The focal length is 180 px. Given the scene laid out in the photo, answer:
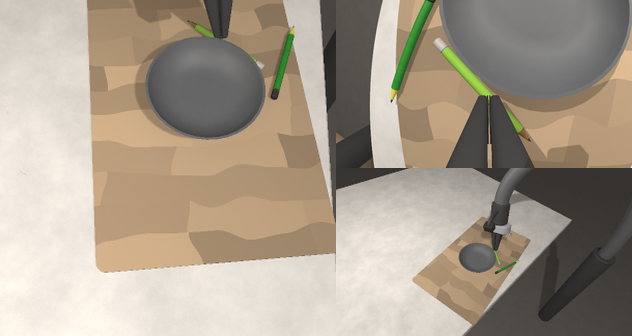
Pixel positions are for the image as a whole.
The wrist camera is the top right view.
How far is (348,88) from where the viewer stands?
1051mm

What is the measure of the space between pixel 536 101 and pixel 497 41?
0.192 ft

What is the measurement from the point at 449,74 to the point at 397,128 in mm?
90

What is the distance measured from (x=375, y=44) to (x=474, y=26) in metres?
0.11

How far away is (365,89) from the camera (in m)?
1.01

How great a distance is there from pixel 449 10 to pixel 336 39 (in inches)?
56.84

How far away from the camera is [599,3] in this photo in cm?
10.8

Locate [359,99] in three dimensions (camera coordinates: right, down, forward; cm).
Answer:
(-89.3, 11.6, 104.7)

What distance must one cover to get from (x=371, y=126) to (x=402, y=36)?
0.393 feet

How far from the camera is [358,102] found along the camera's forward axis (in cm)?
105.4

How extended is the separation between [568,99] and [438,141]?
12.9cm

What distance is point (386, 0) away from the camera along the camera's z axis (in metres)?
0.15

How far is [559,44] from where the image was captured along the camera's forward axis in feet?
0.42

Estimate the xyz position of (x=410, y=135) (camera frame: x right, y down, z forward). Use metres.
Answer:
(-0.080, 0.055, 0.174)

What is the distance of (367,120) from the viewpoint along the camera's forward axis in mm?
1066

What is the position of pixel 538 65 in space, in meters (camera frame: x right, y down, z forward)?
(0.041, -0.014, 0.128)

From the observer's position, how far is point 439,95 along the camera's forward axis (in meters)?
0.16

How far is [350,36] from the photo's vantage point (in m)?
0.96
